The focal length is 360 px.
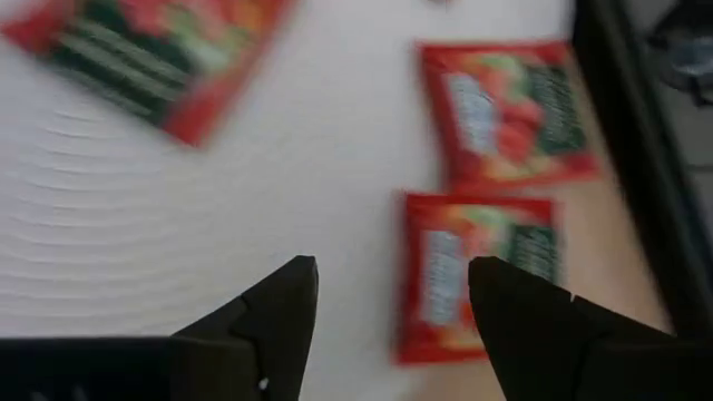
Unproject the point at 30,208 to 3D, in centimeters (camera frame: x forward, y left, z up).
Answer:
(10.8, 10.0, -0.2)

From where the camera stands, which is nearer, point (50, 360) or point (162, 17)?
point (50, 360)

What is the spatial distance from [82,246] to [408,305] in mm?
110

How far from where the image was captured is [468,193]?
14.5 centimetres

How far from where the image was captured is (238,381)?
2.01 inches

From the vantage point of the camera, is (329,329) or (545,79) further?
(545,79)

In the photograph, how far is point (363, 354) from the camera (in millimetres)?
130

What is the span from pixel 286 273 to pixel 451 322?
0.251 feet

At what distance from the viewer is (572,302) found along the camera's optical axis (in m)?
0.07

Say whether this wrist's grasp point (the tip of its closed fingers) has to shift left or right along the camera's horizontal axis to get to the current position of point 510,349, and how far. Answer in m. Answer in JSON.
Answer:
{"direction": "right", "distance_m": 0.024}

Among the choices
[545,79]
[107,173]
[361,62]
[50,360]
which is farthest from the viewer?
[545,79]

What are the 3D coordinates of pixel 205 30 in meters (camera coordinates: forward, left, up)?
(0.125, 0.054, 0.061)

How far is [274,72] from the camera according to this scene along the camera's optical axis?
13.2 centimetres

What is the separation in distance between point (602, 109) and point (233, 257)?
0.18 metres

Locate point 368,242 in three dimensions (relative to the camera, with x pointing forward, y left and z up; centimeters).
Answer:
(13.5, -0.4, -1.5)

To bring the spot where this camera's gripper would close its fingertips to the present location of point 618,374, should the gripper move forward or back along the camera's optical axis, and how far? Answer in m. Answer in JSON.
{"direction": "back", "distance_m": 0.057}

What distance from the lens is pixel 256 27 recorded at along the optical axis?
0.13 meters

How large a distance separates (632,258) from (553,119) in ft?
0.25

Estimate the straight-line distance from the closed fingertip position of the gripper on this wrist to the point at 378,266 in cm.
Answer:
2.6

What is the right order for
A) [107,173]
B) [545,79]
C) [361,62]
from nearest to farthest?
[107,173] < [361,62] < [545,79]

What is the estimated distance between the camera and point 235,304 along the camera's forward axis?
69 millimetres

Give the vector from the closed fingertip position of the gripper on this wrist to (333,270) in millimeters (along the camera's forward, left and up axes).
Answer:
(21, 20, -6)

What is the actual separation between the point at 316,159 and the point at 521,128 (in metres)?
0.09

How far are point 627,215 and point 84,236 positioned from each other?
220mm

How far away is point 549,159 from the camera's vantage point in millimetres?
159

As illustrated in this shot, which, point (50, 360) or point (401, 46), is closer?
point (50, 360)

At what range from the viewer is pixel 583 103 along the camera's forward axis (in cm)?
16.8
